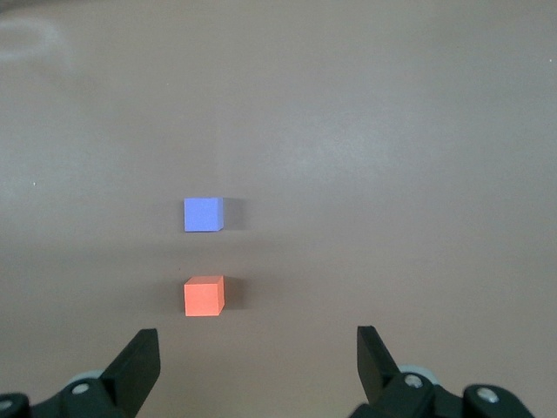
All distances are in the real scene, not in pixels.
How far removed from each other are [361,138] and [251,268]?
1.098 feet

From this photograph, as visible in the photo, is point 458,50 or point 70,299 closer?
point 458,50

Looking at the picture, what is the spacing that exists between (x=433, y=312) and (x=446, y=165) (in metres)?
0.294

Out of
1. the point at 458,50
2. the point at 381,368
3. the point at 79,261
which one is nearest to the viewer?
the point at 381,368

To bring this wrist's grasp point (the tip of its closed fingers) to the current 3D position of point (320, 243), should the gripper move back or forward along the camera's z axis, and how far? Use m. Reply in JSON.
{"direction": "forward", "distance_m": 0.504}

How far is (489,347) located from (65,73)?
3.303 feet

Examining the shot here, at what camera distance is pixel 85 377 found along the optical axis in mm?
113

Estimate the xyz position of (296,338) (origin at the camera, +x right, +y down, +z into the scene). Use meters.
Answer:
(0.032, 0.261, 0.685)

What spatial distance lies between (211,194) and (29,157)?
376mm

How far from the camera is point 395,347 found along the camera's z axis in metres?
0.681

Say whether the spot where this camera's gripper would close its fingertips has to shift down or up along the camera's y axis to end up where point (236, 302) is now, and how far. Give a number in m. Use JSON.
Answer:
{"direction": "down", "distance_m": 0.127}

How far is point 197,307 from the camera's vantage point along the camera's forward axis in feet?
2.034

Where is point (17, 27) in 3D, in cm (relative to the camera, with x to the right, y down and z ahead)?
(-50.9, -35.4, 64.8)

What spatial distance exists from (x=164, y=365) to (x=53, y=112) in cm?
55.7

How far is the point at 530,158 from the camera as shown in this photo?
25.39 inches

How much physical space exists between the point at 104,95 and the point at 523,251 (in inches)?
34.71

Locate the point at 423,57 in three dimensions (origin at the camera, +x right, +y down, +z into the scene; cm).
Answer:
(27.1, -29.0, 63.5)

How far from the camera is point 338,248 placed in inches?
26.31

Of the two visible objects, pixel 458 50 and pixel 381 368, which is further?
pixel 458 50

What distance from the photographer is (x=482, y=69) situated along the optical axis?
634 mm

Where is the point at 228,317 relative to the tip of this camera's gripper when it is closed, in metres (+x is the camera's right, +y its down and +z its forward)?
(-0.096, 0.158, 0.521)

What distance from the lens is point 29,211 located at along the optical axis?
0.677 m

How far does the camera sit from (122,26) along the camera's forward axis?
0.643 meters

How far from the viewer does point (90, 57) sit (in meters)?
0.650

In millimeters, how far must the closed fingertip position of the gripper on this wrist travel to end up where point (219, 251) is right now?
523

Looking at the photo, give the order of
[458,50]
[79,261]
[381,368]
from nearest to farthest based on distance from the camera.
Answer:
1. [381,368]
2. [458,50]
3. [79,261]
